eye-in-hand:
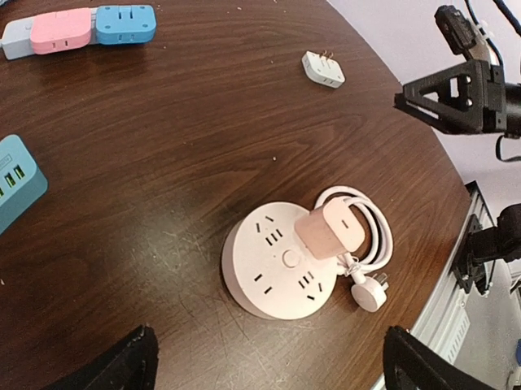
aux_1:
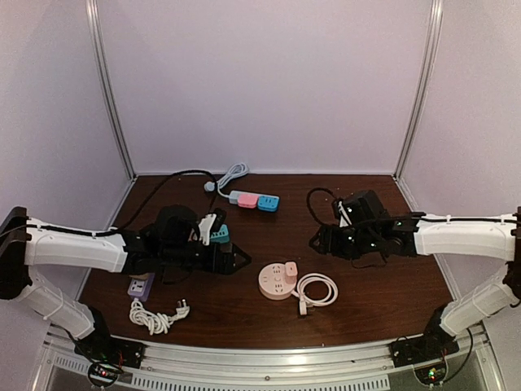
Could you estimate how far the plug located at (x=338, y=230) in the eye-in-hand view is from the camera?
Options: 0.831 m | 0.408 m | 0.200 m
0.200 m
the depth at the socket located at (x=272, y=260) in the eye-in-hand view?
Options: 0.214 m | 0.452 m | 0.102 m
0.214 m
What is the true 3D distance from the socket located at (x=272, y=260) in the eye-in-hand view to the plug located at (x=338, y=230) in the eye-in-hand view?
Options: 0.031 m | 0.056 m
0.056 m
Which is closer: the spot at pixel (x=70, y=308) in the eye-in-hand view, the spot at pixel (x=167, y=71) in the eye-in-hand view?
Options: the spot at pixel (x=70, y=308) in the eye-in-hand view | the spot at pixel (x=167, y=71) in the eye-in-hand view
the spot at pixel (x=70, y=308) in the eye-in-hand view
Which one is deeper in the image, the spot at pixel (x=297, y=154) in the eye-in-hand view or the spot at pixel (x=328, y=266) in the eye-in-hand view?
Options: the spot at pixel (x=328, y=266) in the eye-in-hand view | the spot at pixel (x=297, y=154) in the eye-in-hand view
the spot at pixel (x=297, y=154) in the eye-in-hand view
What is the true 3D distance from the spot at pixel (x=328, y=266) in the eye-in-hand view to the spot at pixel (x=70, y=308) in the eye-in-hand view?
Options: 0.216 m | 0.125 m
0.216 m
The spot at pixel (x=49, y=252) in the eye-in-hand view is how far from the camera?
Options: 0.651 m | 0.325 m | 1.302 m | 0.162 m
0.162 m
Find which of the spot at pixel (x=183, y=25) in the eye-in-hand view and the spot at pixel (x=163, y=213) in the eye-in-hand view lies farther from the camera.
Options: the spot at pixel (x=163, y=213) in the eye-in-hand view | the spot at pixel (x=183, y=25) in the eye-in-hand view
the spot at pixel (x=183, y=25) in the eye-in-hand view
